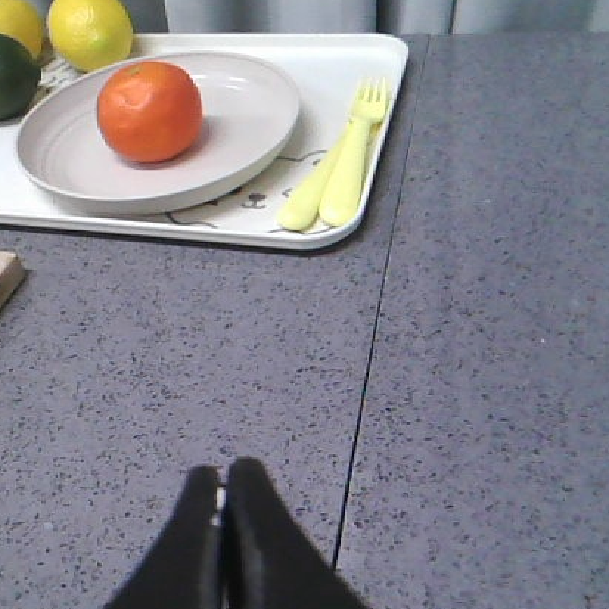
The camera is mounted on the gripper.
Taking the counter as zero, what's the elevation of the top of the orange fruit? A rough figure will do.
It reaches 7 cm.
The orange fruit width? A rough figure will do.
Around 7 cm, I'd say.
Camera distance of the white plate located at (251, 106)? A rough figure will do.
Somewhere near 55 cm.
